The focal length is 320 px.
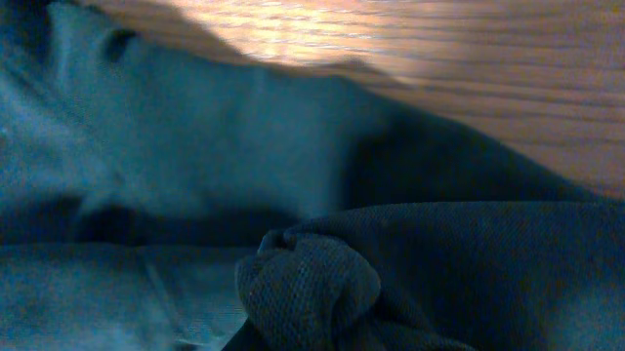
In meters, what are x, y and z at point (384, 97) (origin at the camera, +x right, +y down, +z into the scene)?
(0.034, -0.035, 0.145)

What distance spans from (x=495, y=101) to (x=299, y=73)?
88mm

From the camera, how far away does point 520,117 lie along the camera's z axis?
0.432 ft

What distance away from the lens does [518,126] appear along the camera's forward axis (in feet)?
0.43

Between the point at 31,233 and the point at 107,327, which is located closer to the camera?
the point at 107,327

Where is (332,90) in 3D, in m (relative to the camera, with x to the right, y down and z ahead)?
(0.011, -0.039, 0.146)

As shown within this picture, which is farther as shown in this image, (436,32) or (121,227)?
(121,227)

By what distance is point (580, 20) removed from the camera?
122 millimetres

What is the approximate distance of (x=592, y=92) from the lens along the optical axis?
0.406ft

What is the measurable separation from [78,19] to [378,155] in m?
0.16

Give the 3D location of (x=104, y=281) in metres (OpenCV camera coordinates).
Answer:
(-0.085, 0.045, 0.130)

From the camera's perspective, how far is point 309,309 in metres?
0.07

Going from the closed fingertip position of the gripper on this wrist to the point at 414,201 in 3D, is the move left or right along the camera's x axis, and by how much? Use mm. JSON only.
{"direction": "right", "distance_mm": 46}

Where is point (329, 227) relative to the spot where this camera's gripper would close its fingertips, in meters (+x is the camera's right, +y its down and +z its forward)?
(0.007, -0.016, 0.015)

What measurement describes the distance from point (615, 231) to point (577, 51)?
7.0 cm

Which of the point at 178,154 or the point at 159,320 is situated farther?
the point at 178,154

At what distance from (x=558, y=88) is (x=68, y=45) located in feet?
0.71

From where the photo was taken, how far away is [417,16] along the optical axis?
0.448ft

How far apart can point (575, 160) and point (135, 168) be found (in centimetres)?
19.4

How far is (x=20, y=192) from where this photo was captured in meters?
0.16

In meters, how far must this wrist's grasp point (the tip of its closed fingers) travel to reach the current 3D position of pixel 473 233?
0.06

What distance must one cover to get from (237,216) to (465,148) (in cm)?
10.7

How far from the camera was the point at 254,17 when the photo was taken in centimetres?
15.6

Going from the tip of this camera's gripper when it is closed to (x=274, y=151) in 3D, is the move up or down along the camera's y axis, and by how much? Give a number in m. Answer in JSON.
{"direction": "up", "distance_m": 0.045}

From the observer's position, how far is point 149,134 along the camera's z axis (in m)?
0.15
